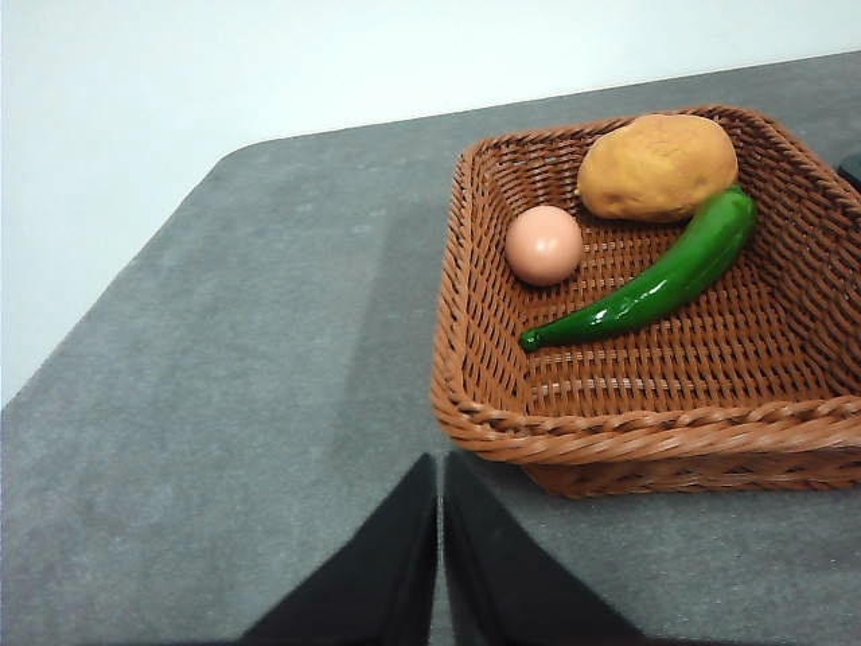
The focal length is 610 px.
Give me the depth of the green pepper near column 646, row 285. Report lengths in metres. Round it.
Approximately 0.30 metres.
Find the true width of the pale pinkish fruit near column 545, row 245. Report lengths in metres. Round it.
Approximately 0.04 metres.
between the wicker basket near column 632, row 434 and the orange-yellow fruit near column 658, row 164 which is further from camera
The orange-yellow fruit.
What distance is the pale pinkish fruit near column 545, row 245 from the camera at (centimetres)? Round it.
Approximately 33 centimetres.
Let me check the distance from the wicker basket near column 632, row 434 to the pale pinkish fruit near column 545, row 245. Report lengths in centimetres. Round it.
Approximately 16 centimetres.
